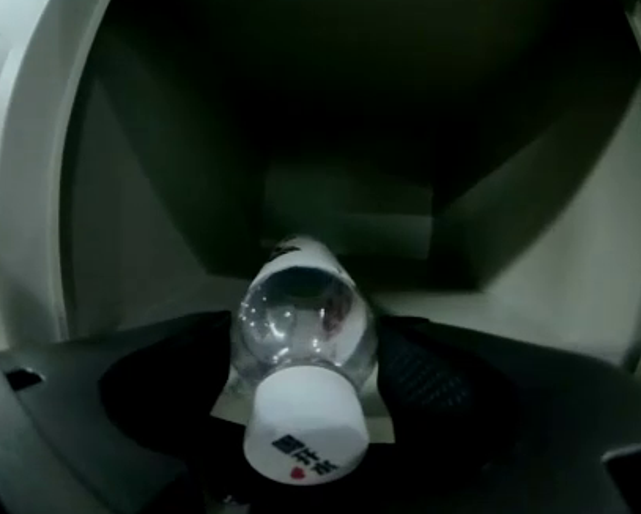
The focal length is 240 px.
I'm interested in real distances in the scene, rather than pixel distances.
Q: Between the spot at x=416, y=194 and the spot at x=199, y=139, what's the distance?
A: approx. 36.9 cm
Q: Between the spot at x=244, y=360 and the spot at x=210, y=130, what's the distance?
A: approx. 21.8 cm
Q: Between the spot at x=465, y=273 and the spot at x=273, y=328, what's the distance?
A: approx. 29.7 cm
